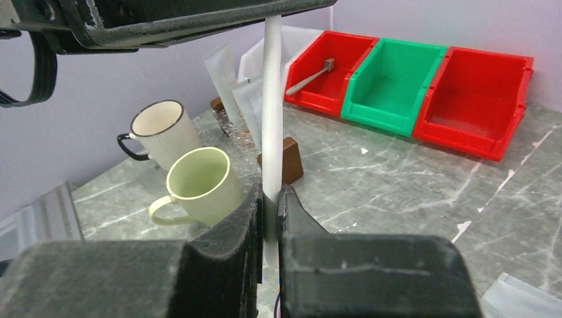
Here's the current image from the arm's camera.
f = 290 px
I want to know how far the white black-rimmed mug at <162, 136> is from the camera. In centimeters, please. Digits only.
43.8
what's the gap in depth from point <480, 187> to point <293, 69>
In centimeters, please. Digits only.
14.1
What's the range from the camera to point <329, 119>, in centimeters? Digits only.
53.6
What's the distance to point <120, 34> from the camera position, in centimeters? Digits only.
9.1
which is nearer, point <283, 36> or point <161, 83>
point <161, 83>
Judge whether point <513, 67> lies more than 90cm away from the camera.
no
